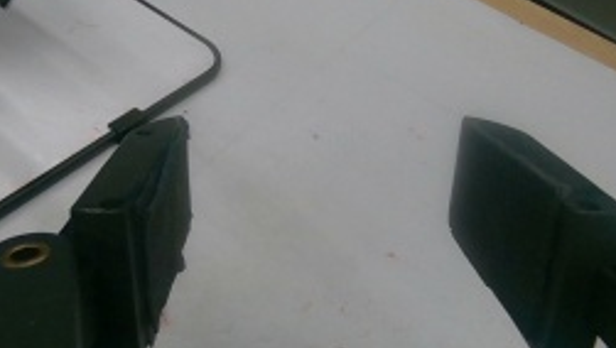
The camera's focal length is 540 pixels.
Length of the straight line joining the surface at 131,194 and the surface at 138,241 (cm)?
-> 0.7 centimetres.
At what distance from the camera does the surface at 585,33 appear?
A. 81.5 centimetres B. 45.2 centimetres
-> B. 45.2 centimetres
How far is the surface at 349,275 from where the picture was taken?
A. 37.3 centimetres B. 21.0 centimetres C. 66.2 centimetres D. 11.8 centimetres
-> B. 21.0 centimetres
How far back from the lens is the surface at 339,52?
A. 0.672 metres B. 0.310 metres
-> B. 0.310 metres
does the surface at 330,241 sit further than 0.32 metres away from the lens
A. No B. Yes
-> A. No
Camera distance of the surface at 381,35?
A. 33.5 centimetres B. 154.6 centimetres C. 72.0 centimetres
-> A. 33.5 centimetres
